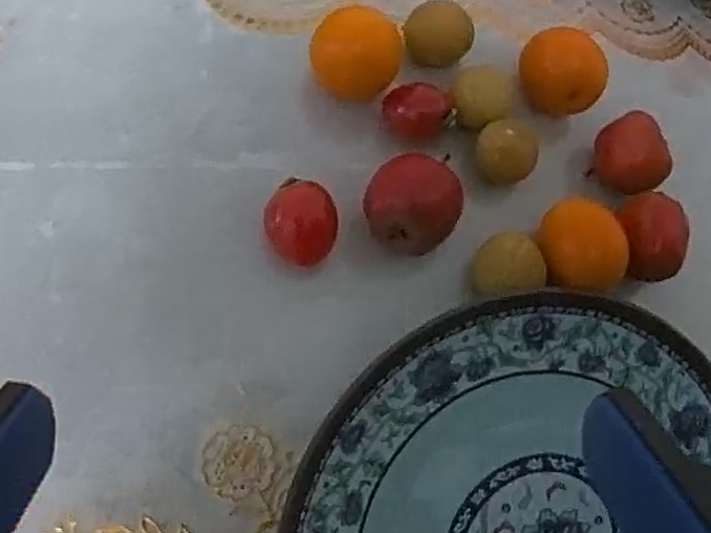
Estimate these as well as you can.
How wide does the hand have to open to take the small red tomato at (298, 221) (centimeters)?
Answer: 2.4 centimeters
